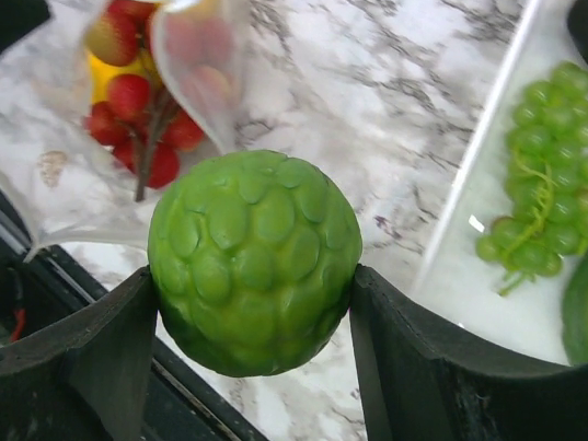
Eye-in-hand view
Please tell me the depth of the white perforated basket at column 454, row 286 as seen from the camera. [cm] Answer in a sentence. The white perforated basket at column 454, row 286 lies at roughly 32.0 cm from the camera.
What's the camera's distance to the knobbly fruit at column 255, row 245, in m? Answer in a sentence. In camera coordinates, the knobbly fruit at column 255, row 245 has a depth of 0.119 m.
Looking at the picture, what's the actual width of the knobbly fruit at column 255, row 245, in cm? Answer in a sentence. Width-wise, the knobbly fruit at column 255, row 245 comes in at 6.5 cm.
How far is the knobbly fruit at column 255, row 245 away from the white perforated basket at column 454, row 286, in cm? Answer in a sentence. The vector from the knobbly fruit at column 255, row 245 to the white perforated basket at column 454, row 286 has a length of 24.7 cm.
